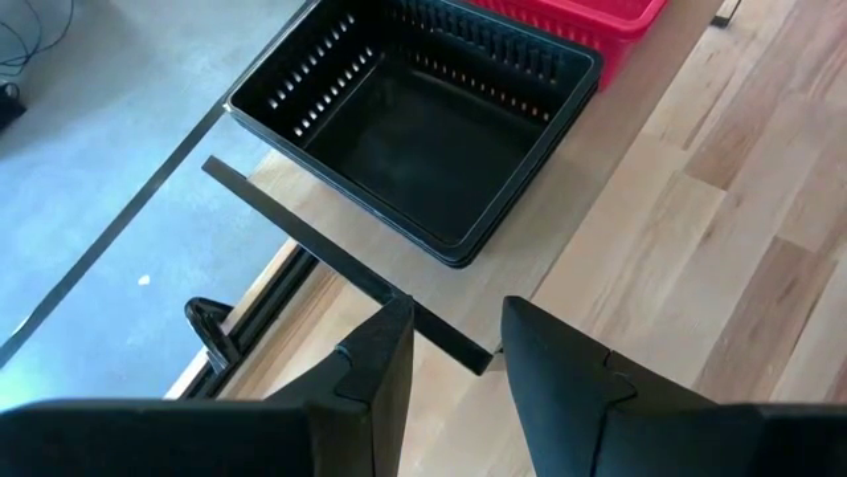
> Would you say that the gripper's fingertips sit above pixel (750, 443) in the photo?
yes
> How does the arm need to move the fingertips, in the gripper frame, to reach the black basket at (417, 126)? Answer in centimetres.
left 1.6cm, then up 3.2cm, then forward 17.5cm
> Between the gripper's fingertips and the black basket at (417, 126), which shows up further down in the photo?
the gripper's fingertips
